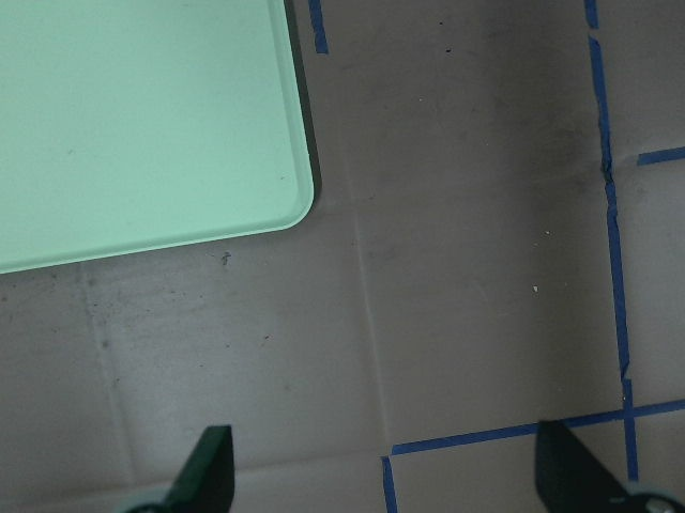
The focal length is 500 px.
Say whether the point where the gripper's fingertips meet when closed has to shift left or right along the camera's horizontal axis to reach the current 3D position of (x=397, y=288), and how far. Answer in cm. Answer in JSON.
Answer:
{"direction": "right", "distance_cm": 3.7}

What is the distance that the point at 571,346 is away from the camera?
0.467 m

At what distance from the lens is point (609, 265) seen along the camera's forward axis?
45.8cm

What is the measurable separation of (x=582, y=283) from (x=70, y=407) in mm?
492

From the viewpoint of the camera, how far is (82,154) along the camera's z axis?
1.420 feet

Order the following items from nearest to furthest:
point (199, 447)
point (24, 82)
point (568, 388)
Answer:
1. point (199, 447)
2. point (24, 82)
3. point (568, 388)

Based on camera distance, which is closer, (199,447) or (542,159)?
(199,447)

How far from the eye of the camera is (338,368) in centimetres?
46.5

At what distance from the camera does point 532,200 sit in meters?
0.448

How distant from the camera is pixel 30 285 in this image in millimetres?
448

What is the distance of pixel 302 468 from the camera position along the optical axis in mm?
477

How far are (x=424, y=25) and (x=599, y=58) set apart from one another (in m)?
0.157

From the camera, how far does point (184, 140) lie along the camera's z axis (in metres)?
0.434

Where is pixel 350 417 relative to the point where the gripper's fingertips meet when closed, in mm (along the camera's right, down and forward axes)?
(-6, 94, 311)

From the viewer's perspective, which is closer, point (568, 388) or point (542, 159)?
point (542, 159)

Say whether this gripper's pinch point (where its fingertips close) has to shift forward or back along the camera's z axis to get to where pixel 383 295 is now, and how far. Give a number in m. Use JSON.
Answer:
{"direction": "forward", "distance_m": 0.297}

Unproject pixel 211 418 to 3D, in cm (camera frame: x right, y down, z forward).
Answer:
(-12.5, 15.2, 46.9)

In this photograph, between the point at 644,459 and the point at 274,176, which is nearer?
the point at 274,176

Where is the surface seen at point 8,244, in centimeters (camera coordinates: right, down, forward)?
(-30.0, -1.3, 44.2)

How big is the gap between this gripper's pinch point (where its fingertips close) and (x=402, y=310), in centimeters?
30.2

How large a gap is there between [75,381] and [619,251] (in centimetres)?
51.7

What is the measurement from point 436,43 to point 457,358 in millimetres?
284

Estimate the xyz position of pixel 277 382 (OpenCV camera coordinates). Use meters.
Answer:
(-0.062, 0.116, 0.466)

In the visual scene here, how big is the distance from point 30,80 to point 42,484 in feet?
1.227

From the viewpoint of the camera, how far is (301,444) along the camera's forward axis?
1.556 ft

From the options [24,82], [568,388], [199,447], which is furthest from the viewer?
[568,388]

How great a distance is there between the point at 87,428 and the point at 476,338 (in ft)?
1.234
